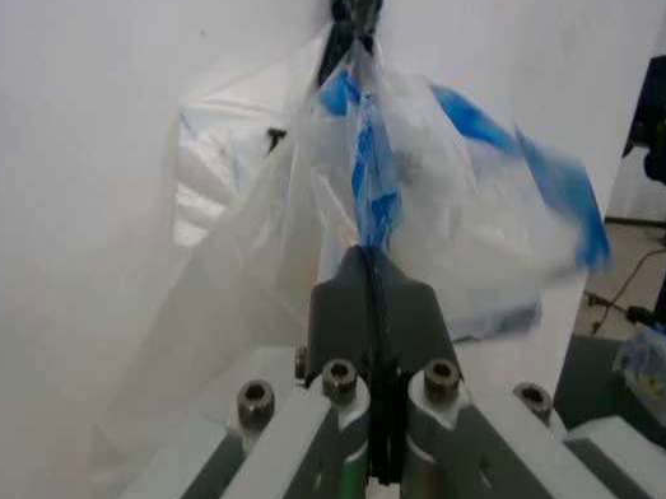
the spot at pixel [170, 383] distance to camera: 36.8 cm.
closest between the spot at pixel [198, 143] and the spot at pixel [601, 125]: The spot at pixel [198, 143].
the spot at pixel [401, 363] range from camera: 9.3 cm.
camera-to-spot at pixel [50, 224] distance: 31.2 cm.
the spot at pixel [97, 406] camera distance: 35.8 cm.
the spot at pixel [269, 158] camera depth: 34.8 cm.
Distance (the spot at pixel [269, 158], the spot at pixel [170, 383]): 17.7 cm.
